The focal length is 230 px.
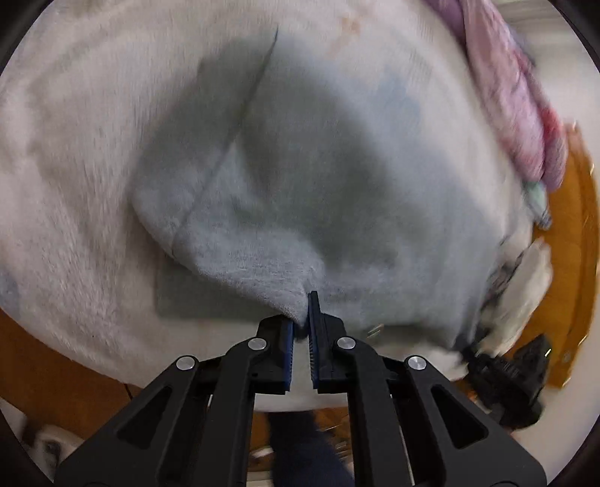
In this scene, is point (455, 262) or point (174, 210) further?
point (455, 262)

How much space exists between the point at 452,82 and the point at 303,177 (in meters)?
0.38

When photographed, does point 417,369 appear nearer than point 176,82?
Yes

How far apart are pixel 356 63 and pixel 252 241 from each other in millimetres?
208

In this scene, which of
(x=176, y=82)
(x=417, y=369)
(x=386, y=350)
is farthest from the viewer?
(x=386, y=350)

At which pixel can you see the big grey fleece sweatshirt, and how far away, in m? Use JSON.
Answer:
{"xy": [285, 179], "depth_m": 0.152}

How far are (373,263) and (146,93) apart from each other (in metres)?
0.22

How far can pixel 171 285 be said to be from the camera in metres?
0.13

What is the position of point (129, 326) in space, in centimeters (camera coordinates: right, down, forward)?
(-11.9, 6.0, 11.8)

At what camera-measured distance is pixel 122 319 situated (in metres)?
0.12

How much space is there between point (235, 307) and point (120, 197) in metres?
0.11

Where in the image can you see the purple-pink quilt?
(517, 112)

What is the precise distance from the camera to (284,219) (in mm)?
156

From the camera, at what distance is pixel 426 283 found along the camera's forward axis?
0.21m

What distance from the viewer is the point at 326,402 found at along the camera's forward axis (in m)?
0.19

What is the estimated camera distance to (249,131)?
13.8 cm

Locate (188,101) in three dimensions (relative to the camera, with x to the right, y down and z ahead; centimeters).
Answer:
(-7.7, -9.6, 12.2)

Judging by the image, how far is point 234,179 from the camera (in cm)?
14.1

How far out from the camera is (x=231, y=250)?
12.8 cm
